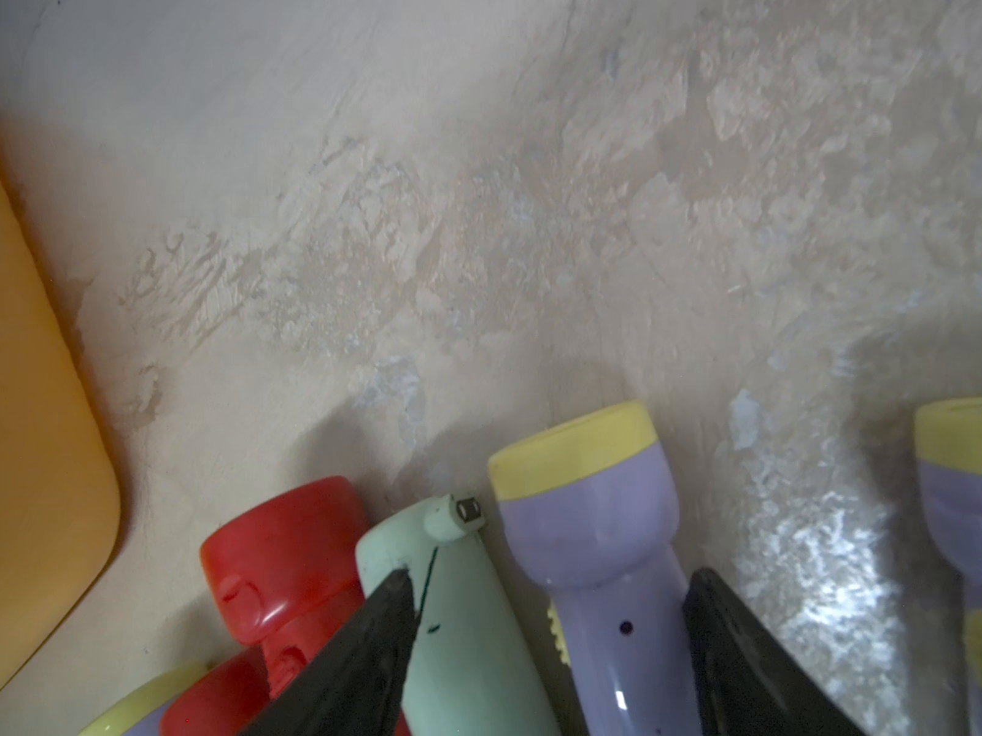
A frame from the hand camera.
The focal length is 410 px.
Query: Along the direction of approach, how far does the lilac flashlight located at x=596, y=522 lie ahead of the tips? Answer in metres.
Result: 0.007 m
